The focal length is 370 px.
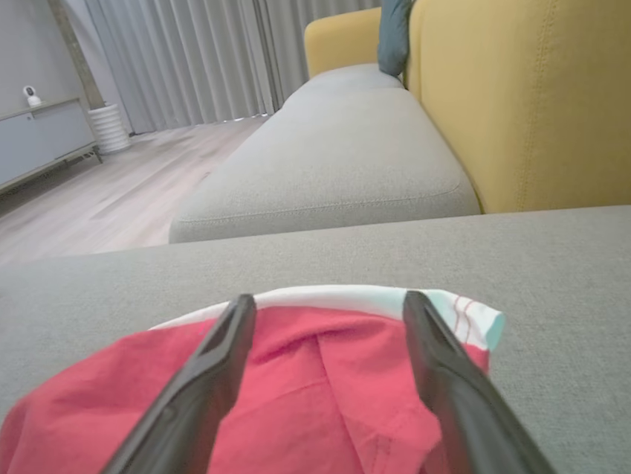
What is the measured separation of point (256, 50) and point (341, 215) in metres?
3.412

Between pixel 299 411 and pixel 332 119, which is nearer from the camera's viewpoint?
pixel 299 411

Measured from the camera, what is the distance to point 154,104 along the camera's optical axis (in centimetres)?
387.0

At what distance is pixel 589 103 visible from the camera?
17.22 inches

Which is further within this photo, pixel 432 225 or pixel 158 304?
pixel 432 225

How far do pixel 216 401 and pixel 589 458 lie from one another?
18.9cm

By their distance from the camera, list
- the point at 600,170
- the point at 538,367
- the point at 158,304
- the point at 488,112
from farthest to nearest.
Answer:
1. the point at 488,112
2. the point at 600,170
3. the point at 158,304
4. the point at 538,367

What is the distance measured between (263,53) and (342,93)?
2.379 m

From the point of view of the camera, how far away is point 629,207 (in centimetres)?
39.0

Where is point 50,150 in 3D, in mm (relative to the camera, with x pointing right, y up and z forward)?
(-1797, 582, 2545)

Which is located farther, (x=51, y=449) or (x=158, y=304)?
(x=158, y=304)

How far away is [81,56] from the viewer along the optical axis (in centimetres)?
312.2

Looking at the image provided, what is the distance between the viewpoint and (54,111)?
261.8 centimetres

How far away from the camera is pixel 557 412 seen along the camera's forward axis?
181 mm

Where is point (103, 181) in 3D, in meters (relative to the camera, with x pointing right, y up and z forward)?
(-1.401, 0.365, 2.482)

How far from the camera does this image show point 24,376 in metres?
0.282

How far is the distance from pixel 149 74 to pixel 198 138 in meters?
1.089

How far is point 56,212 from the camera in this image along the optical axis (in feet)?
6.691

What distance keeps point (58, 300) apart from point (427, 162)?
59.0cm

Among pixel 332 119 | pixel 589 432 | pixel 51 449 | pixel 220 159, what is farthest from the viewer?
pixel 220 159

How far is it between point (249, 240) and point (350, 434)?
0.349m

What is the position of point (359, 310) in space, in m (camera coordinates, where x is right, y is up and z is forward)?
(0.019, -0.032, 0.158)

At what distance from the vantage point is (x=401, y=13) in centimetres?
161.5
